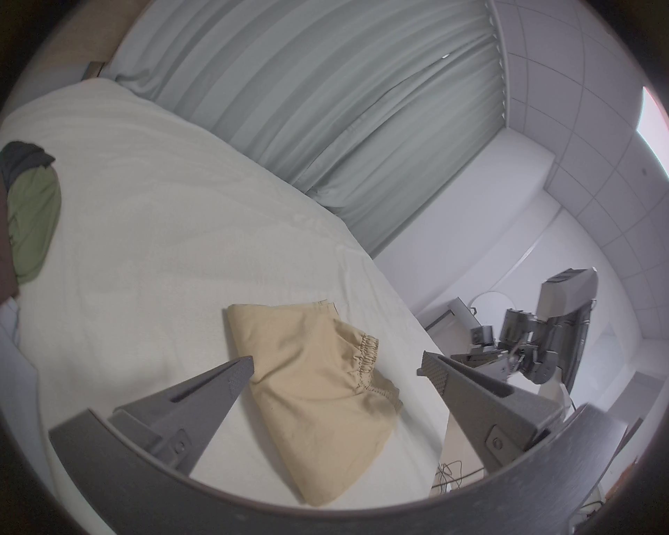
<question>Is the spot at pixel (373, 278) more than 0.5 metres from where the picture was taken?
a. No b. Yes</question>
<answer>b. Yes</answer>
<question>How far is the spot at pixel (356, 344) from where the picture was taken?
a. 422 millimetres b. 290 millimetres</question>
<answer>b. 290 millimetres</answer>
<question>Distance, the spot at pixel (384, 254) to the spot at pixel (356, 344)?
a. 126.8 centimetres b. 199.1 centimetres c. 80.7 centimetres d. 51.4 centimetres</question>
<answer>b. 199.1 centimetres</answer>
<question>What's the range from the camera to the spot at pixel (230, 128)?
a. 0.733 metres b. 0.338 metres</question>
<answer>a. 0.733 metres</answer>
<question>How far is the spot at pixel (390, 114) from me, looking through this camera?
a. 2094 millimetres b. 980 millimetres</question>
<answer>b. 980 millimetres</answer>
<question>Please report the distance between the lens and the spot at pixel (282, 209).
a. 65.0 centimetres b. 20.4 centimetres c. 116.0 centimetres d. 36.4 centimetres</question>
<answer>a. 65.0 centimetres</answer>
